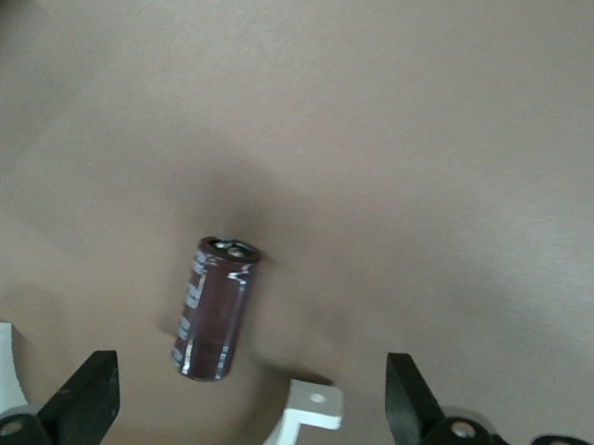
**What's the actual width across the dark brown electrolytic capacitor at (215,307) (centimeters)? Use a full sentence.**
A grasp on the dark brown electrolytic capacitor at (215,307) requires a jaw opening of about 2.8 cm.

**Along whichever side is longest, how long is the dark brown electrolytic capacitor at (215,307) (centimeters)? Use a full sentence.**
Physically, the dark brown electrolytic capacitor at (215,307) is about 6.7 cm in length.

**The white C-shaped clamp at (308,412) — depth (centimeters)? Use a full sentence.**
From the lens, the white C-shaped clamp at (308,412) is about 21.0 cm away.

